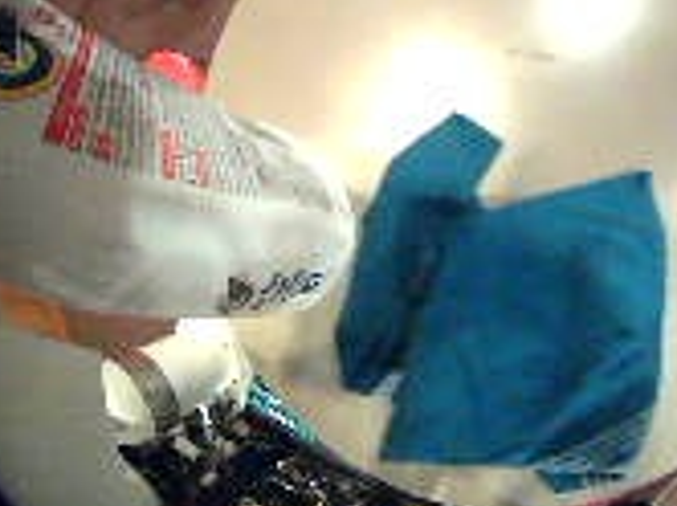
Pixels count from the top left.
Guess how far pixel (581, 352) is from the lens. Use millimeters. I'd estimate 173 mm.
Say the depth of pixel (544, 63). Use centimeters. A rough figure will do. Approximately 19 cm.
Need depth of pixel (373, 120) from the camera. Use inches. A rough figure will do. Estimated at 10 in.
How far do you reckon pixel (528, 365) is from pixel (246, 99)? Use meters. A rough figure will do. ~0.36 m
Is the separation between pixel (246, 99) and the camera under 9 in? No.
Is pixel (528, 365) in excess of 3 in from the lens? Yes.
